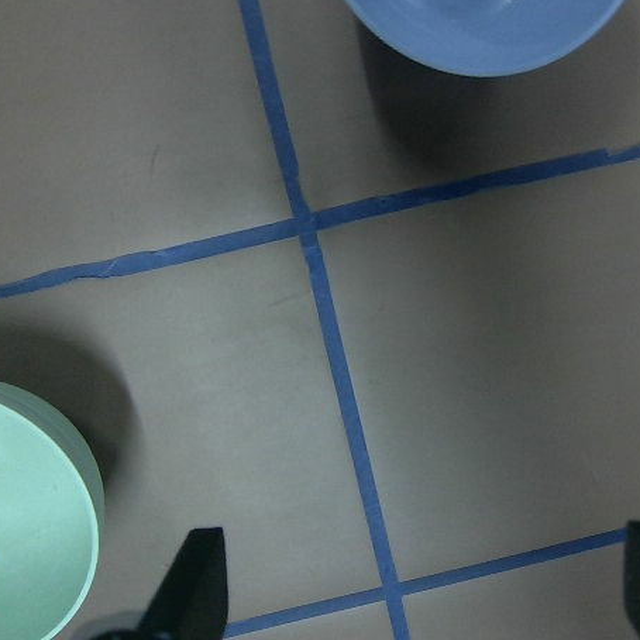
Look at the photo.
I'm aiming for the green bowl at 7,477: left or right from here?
Left.

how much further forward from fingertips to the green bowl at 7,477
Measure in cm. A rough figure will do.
~20 centimeters.

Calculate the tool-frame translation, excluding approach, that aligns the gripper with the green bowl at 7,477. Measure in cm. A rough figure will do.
Left: 22 centimeters; down: 6 centimeters.

